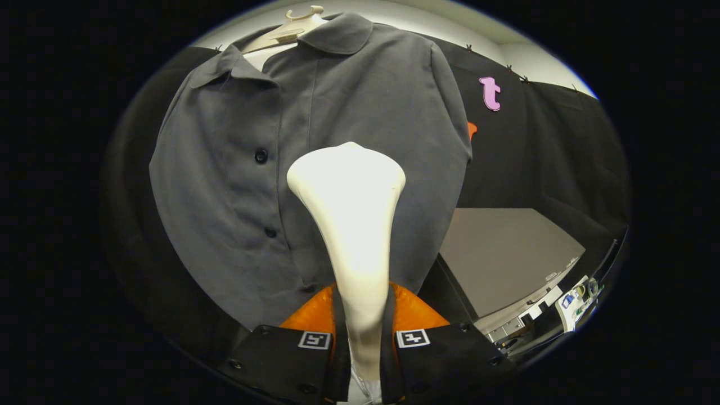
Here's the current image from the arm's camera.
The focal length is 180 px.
Has the shirt at (x=253, y=185) got more than 7.4 centimetres of space between it and the camera? Reply YES or NO. YES.
What's the depth to the spot at pixel (x=297, y=302)? 22.1 centimetres.
Using depth, how far is the spot at pixel (x=308, y=143) from the shirt at (x=253, y=185)? 8.0 centimetres.
